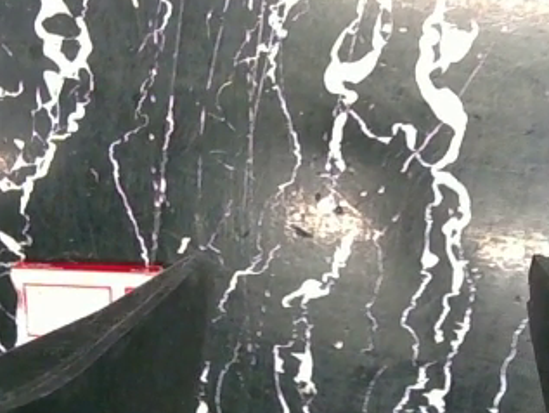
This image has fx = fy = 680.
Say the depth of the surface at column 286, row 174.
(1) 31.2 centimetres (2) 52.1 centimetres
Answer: (1) 31.2 centimetres
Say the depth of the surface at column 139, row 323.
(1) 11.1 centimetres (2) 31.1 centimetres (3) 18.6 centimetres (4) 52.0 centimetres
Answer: (1) 11.1 centimetres
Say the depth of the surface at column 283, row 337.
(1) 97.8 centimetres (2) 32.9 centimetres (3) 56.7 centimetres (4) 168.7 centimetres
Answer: (2) 32.9 centimetres
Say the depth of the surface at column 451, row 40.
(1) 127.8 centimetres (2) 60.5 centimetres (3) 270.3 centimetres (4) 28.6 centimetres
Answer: (4) 28.6 centimetres
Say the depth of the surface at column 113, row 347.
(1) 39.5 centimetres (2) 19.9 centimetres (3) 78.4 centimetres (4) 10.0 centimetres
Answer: (4) 10.0 centimetres
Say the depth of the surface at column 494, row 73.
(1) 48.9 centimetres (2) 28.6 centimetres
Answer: (2) 28.6 centimetres
